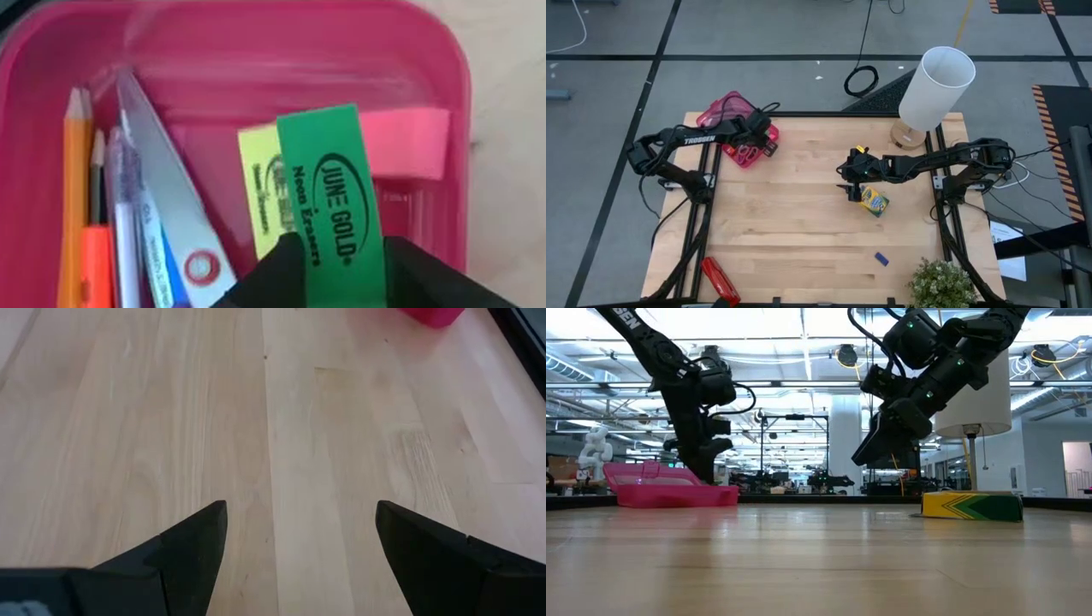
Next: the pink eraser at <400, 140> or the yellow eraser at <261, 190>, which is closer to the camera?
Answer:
The pink eraser.
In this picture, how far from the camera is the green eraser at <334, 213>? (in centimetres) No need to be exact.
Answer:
10 centimeters.
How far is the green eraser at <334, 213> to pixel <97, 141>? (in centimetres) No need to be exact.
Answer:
10 centimeters.
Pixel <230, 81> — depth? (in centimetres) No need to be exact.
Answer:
17 centimeters.
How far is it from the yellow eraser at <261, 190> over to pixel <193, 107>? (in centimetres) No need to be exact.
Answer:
4 centimeters.
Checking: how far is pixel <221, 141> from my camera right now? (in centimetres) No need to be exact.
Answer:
17 centimeters.
